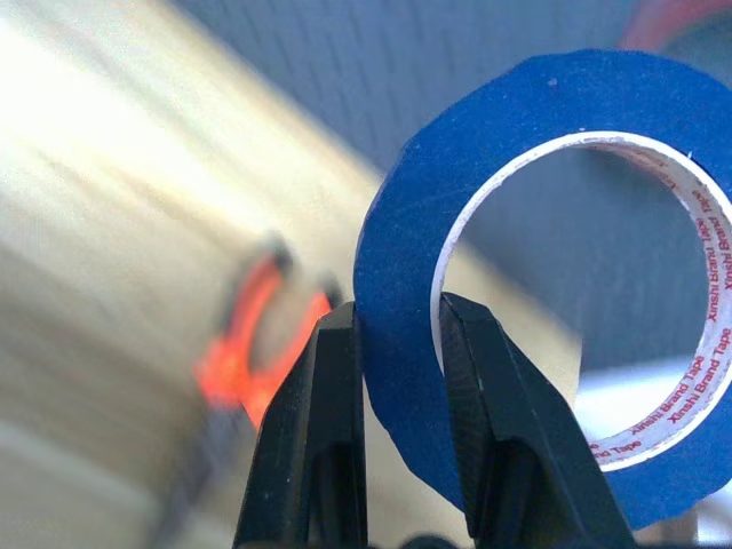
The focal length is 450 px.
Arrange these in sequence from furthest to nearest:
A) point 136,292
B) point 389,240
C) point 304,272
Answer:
1. point 304,272
2. point 136,292
3. point 389,240

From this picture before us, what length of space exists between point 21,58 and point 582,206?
0.314 meters

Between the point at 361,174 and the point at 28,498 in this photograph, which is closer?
the point at 28,498

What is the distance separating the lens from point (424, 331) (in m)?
0.098

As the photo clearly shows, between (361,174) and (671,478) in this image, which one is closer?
(671,478)

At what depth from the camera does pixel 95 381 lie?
0.195 m

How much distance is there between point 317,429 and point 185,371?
17.1 cm

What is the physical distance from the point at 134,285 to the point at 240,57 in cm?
15.6

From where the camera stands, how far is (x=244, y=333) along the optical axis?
0.236 meters

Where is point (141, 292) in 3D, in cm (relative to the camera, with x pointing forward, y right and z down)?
(21.5, -10.5, 0.8)

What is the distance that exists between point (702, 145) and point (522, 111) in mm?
44

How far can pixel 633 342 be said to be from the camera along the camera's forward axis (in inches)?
14.19

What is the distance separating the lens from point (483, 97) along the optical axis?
9.8cm

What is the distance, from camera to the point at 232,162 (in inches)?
10.42

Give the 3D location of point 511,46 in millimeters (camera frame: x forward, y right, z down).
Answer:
(226, 76, -115)

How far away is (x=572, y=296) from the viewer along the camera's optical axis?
1.121ft

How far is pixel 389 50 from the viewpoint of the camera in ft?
0.809

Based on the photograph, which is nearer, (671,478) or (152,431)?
(671,478)

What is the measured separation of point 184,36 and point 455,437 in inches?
11.25

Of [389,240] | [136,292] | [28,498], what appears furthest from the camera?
[136,292]

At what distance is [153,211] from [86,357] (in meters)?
0.078

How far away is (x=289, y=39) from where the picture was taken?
0.258m

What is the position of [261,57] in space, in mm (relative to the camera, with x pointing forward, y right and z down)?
(272, -60, -132)
